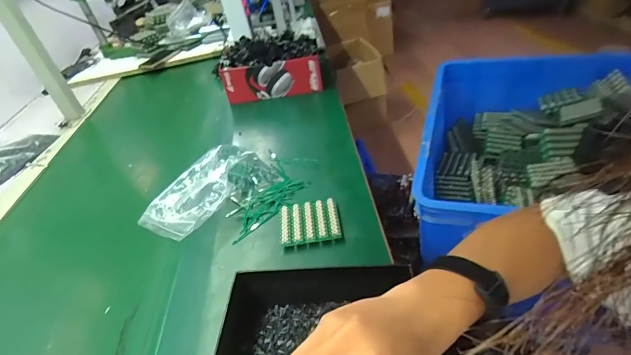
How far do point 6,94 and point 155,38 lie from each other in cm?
48.8

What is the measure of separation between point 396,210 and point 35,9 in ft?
5.074

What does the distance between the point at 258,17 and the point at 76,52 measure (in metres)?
0.874

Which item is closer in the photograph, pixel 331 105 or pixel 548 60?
pixel 331 105

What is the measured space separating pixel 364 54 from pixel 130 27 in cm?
129.4

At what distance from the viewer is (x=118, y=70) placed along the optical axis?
1.279 m

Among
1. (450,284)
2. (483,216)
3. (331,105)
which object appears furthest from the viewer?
(331,105)

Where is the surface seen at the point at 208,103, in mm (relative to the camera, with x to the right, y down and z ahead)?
(-425, -292, 1445)

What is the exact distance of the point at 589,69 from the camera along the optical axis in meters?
0.969

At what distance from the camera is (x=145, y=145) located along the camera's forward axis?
1590 millimetres

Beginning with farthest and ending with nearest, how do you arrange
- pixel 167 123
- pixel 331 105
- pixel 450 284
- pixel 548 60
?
pixel 167 123 > pixel 548 60 > pixel 331 105 > pixel 450 284

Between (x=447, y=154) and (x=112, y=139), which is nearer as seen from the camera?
(x=447, y=154)

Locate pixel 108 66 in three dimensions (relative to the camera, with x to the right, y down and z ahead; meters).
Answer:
(-0.755, -0.403, 1.330)

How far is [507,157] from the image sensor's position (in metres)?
0.874

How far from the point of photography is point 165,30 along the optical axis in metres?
1.310

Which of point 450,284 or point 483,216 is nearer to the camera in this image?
point 450,284

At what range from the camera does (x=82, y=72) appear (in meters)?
1.371

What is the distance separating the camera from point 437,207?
0.608 m

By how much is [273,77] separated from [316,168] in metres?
0.323

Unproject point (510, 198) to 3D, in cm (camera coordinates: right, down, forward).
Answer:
(44.1, 4.7, 82.8)

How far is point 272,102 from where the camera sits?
907 millimetres

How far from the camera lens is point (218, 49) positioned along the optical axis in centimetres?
123.7

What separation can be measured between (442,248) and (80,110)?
1001 mm
